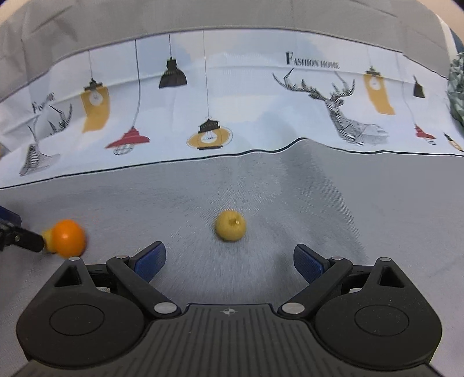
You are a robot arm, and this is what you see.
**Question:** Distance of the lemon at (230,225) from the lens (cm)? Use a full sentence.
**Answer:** The estimated depth of the lemon at (230,225) from the camera is 17.5 cm.

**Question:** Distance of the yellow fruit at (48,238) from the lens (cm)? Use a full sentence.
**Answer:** The estimated depth of the yellow fruit at (48,238) from the camera is 16.1 cm.

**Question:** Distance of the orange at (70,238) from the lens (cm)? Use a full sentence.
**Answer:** The estimated depth of the orange at (70,238) from the camera is 15.5 cm.

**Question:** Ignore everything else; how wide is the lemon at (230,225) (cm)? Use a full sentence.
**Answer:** A gripper closing on the lemon at (230,225) needs an opening of about 2.7 cm.

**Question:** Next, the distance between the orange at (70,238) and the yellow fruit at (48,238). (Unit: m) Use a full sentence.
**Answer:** The distance of the orange at (70,238) from the yellow fruit at (48,238) is about 0.043 m.

